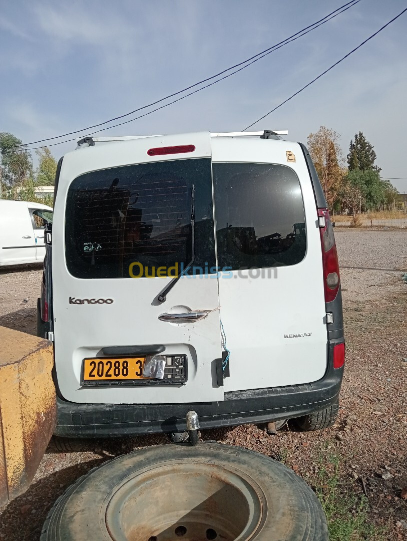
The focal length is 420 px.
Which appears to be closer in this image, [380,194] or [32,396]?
[32,396]

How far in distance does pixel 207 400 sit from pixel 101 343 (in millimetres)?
713

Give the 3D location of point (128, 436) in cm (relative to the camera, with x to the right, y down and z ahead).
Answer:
(-45, 100, 250)

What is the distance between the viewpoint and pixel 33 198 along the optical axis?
55.7 ft

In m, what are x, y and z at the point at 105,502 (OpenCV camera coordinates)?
(-0.47, 1.11, 2.00)

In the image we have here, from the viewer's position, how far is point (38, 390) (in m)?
2.23

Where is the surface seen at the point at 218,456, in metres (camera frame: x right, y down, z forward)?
(0.08, 1.02, 2.28)

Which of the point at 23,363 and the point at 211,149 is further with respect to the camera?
the point at 211,149

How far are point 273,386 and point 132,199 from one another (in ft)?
4.68

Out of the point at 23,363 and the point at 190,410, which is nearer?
the point at 23,363

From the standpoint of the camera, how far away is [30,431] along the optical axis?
211 centimetres

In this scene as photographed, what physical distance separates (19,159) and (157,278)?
161ft

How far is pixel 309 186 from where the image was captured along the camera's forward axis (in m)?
2.61

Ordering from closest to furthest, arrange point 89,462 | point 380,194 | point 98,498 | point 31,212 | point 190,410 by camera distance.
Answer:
point 98,498, point 190,410, point 89,462, point 31,212, point 380,194

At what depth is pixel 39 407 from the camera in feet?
7.37

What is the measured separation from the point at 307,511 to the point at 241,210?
63.7 inches

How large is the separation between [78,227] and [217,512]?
1785mm

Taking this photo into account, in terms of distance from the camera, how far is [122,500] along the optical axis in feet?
6.71

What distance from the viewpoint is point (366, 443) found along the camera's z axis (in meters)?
3.06

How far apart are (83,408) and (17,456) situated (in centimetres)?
55

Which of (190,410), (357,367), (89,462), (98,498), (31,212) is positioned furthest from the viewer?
(31,212)

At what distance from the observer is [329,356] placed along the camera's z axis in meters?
2.62

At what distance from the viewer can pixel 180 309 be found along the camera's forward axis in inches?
96.0
